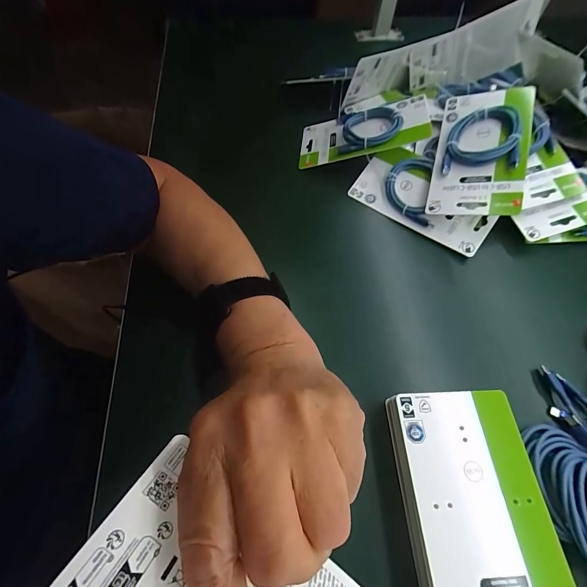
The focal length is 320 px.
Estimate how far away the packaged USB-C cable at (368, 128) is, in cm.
45.7
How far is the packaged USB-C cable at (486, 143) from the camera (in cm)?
39.5
